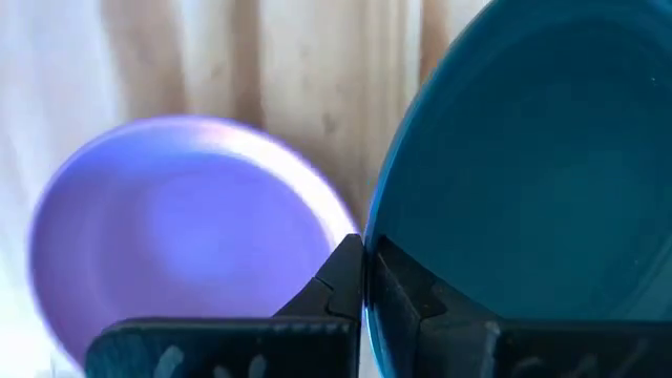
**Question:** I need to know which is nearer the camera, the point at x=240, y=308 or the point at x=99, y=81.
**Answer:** The point at x=99, y=81

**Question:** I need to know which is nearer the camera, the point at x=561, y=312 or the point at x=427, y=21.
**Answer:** The point at x=561, y=312

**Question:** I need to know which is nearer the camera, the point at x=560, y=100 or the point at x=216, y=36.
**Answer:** The point at x=560, y=100

